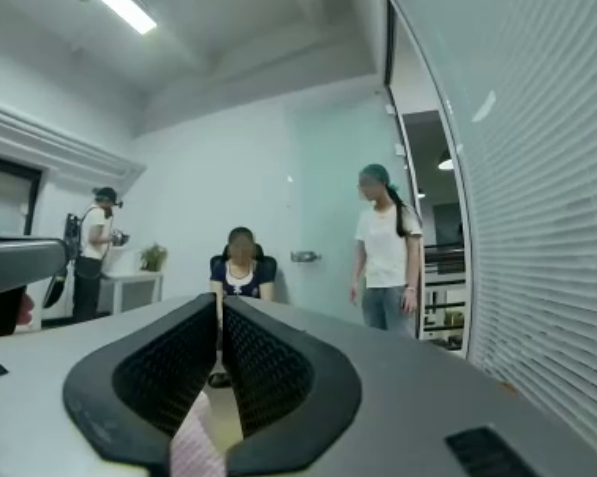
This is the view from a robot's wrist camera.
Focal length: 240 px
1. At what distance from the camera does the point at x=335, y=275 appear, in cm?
Somewhere near 189.5 centimetres.
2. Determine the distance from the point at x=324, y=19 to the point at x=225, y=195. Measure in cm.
roughly 222.0 centimetres
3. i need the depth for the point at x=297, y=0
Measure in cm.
181.8 centimetres or so.
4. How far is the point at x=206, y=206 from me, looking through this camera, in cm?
About 221.7 centimetres.
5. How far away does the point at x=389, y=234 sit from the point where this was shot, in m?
It's roughly 1.481 metres from the lens.
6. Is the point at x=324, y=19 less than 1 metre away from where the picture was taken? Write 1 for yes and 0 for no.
0
